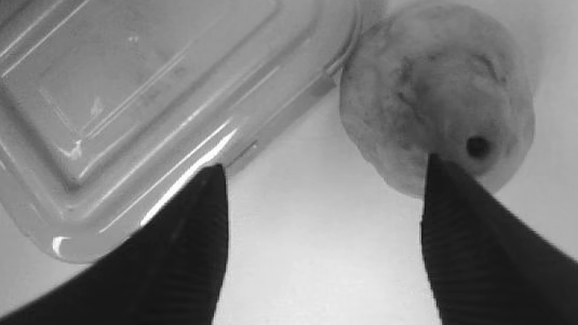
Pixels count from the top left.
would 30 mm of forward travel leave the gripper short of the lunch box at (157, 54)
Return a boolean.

true

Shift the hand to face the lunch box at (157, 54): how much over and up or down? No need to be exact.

56 mm to the left; 9 mm up

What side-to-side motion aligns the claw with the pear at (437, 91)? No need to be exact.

33 mm to the right

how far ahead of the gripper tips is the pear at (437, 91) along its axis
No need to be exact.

39 mm

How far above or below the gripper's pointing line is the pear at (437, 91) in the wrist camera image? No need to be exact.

9 mm up

